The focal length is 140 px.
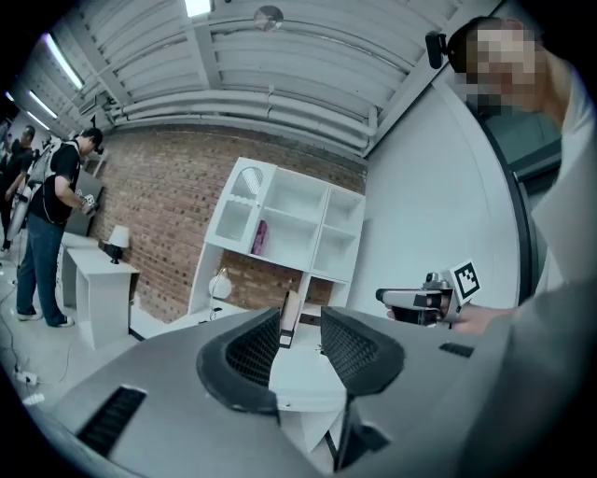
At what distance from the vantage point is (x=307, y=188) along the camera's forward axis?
1.105 metres

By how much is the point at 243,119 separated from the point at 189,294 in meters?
1.780

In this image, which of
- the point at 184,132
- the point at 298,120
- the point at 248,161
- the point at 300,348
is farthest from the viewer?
the point at 184,132

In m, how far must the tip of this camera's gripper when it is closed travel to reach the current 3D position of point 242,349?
0.061

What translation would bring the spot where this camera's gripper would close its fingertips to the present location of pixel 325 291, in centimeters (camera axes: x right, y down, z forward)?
(22.2, 42.1, 107.1)

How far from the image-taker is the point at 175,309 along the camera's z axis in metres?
0.958

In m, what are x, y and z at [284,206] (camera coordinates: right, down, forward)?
(-0.124, -0.259, 1.164)

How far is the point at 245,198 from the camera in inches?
34.54

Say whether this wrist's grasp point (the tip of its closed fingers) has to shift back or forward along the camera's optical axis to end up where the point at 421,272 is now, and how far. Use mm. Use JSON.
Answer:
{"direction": "forward", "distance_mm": 474}

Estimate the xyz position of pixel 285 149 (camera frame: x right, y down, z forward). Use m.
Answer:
(-0.136, -0.928, 1.349)

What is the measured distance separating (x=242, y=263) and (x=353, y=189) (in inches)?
50.65

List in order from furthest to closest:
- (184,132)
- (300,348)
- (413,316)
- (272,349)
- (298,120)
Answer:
(184,132) > (298,120) > (300,348) > (413,316) > (272,349)

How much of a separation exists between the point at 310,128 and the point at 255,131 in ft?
2.154

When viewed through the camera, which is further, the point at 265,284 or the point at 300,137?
the point at 300,137

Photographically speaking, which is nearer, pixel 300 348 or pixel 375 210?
pixel 300 348

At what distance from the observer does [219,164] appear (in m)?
1.221

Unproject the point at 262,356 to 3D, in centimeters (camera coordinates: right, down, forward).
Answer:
(-2.6, 8.6, 8.3)

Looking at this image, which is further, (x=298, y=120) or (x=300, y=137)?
(x=300, y=137)

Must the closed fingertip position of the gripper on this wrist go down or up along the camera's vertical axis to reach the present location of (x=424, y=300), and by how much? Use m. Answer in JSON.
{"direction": "down", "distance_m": 0.049}

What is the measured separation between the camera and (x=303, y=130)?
1242mm

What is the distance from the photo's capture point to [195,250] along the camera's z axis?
3.518ft

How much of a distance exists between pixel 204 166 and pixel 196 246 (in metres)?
0.816

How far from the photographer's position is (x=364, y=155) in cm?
130.7

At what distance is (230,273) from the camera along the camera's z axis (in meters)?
1.092

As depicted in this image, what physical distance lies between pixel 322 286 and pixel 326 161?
127.0 centimetres

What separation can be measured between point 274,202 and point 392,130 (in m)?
1.389

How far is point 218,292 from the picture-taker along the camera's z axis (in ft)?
2.262
